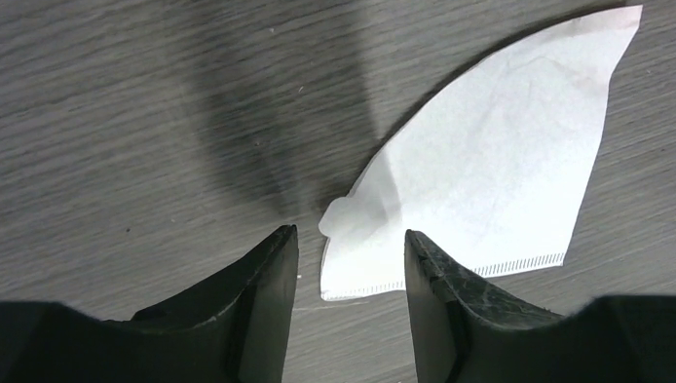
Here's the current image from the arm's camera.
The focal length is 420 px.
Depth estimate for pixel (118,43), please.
I'd estimate 11.7 centimetres.
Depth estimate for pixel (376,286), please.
I'd estimate 18.4 centimetres.
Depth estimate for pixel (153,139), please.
I'd estimate 13.3 centimetres.
